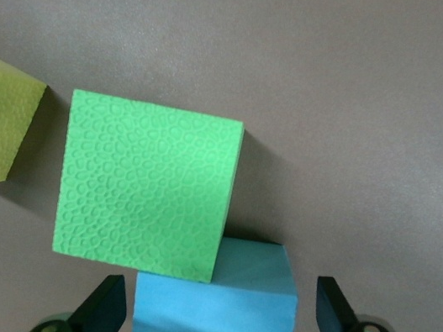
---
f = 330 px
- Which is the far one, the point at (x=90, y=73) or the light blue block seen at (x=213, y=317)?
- The point at (x=90, y=73).
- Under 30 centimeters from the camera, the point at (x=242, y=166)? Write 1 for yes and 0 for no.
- 1
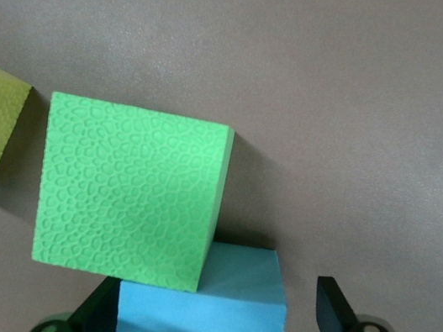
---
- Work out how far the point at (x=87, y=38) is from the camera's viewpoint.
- Approximately 17.3 centimeters.
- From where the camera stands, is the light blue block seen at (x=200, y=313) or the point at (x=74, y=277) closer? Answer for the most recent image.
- The light blue block seen at (x=200, y=313).
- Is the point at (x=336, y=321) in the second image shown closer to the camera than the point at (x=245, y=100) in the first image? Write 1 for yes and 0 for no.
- 1
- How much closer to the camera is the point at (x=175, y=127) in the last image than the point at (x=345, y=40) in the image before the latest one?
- 5.7 centimeters.
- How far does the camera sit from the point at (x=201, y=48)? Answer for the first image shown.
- Approximately 17.3 centimeters.
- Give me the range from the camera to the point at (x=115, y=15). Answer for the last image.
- Approximately 17.1 centimeters.
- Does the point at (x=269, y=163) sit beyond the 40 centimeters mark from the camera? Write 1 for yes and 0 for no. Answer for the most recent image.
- 0
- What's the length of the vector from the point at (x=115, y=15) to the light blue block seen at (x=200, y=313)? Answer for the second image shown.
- Approximately 14.9 centimeters.
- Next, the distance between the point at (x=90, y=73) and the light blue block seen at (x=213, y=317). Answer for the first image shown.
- Approximately 13.9 centimeters.
